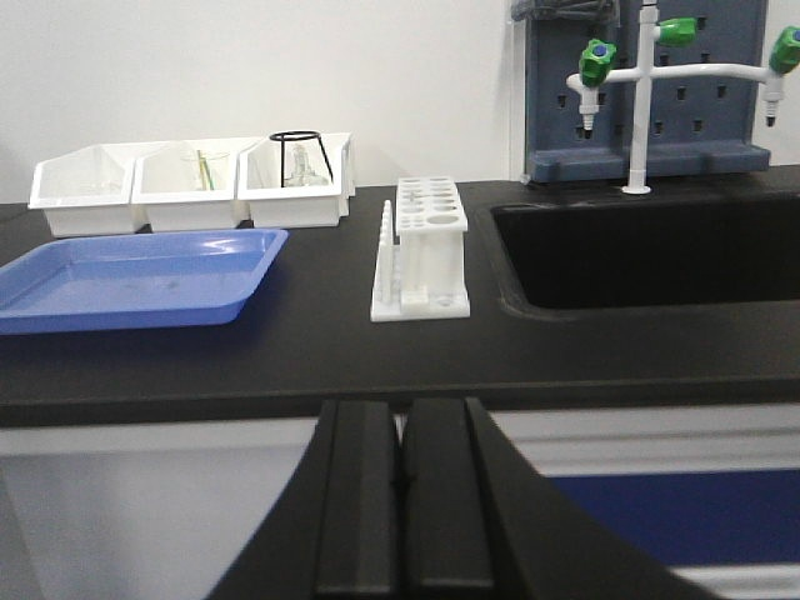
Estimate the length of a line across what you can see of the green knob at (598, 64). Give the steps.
True span ≈ 3.9 cm
Endpoints: (580, 59), (610, 68)
Span in pixels = sqrt((610 - 580)^2 + (68 - 59)^2) = 31 px
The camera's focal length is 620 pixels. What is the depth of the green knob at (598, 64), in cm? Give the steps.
Distance from the camera = focal length * true span / span in pixels = 620 * 3.9 / 31 = 78.0 cm
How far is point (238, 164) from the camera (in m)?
0.945
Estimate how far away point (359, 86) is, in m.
1.144
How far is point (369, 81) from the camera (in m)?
1.140
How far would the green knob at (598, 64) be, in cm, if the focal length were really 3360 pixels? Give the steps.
Distance from the camera = focal length * true span / span in pixels = 3360 * 3.9 / 31 = 422.7 cm
